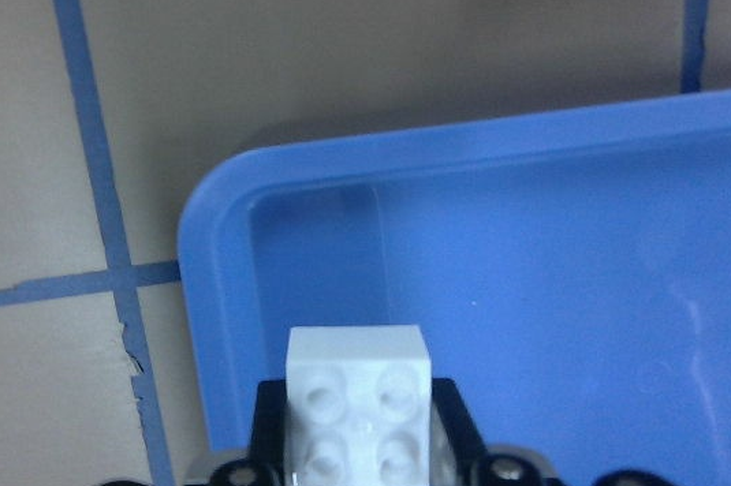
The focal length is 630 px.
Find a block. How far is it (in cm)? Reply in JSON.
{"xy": [358, 380], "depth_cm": 14.1}
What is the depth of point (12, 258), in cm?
26.2
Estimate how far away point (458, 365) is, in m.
0.281
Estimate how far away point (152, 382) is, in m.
0.278
